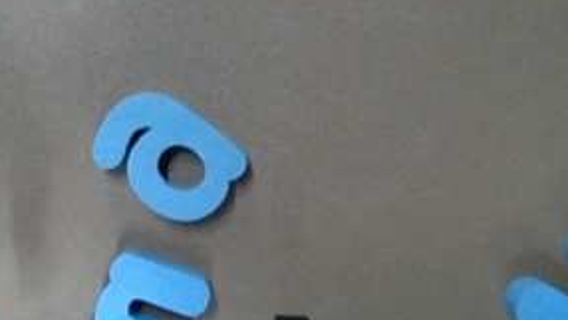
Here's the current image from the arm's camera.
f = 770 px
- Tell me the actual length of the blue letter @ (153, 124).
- 33 mm
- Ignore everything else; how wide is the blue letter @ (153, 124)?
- 23 mm
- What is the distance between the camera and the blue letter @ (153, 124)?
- 178 mm
